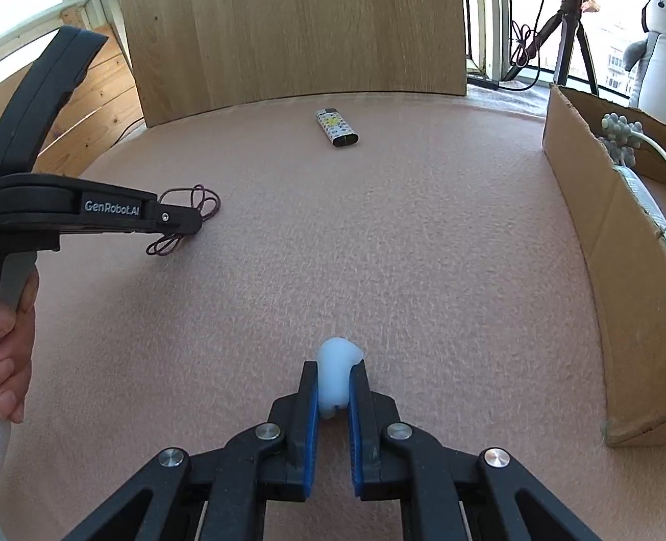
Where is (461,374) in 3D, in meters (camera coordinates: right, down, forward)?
(0.050, 0.039, 0.109)

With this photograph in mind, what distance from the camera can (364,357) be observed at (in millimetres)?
122

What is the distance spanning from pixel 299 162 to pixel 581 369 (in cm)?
22.7

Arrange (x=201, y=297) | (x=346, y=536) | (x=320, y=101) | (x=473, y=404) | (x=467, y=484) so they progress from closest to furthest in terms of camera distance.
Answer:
(x=467, y=484)
(x=346, y=536)
(x=473, y=404)
(x=201, y=297)
(x=320, y=101)

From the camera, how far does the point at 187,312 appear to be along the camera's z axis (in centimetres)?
15.3

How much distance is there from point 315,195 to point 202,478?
176 millimetres

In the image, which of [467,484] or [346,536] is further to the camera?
[346,536]

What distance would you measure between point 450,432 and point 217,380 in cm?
9.7

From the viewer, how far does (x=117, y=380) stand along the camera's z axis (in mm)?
130

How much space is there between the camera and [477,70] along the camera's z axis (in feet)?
1.202

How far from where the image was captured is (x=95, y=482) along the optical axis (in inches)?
3.61

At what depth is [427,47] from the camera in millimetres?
285

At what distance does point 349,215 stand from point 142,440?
0.162m

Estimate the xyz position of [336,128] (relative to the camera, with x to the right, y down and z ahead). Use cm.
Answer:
(0.3, -12.0, 24.7)

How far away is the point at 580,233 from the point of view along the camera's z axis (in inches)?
5.36

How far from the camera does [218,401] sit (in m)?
0.117

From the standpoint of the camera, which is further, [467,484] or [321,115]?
[321,115]
